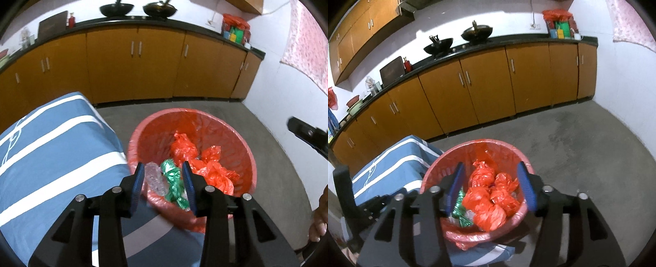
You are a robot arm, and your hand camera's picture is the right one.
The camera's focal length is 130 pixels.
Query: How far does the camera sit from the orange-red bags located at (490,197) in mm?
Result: 261 mm
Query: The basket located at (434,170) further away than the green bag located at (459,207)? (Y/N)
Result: Y
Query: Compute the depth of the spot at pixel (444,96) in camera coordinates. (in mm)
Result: 995 mm
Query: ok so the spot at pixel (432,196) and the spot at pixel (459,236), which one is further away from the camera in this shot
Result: the spot at pixel (459,236)
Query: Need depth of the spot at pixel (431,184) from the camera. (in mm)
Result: 290 mm
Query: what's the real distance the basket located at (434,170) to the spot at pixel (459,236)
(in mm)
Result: 199 mm
